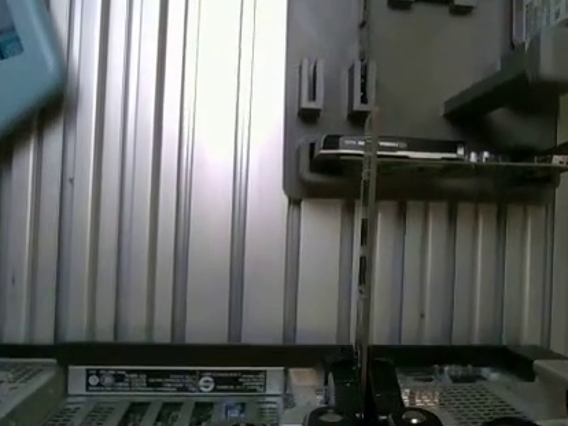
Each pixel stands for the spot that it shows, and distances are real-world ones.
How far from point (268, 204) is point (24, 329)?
0.186 meters

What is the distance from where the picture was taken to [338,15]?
0.389m

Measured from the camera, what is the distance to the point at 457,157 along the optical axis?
31.9cm

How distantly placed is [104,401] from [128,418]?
39mm

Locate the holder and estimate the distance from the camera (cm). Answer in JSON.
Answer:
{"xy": [331, 48], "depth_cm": 38.8}

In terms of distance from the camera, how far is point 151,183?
383mm

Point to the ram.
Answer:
(365, 270)

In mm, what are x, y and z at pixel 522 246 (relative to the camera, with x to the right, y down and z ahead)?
(183, 26, 404)

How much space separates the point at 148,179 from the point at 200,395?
0.152 m

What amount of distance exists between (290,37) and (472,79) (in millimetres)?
139

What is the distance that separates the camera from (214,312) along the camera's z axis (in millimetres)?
383

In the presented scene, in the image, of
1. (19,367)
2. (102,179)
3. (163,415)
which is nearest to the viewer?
(163,415)

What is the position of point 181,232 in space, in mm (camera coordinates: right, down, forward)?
(-71, 14, 384)

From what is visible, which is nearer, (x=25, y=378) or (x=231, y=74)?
(x=25, y=378)

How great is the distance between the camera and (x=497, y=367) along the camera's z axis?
1.233 ft

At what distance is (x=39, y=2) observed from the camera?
34.8cm

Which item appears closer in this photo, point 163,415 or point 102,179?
point 163,415

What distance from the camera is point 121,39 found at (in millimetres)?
384

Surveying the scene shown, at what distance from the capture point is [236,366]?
0.370 m
